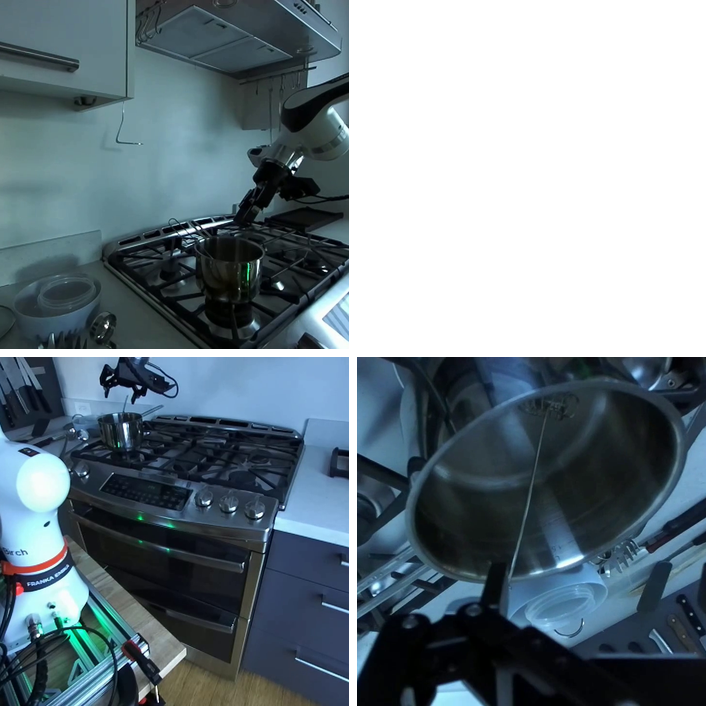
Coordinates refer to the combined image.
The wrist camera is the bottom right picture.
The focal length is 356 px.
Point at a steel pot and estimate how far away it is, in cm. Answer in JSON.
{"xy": [624, 453], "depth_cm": 27.1}
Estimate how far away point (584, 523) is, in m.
0.29
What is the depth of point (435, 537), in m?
0.23
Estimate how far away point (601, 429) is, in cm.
29.0
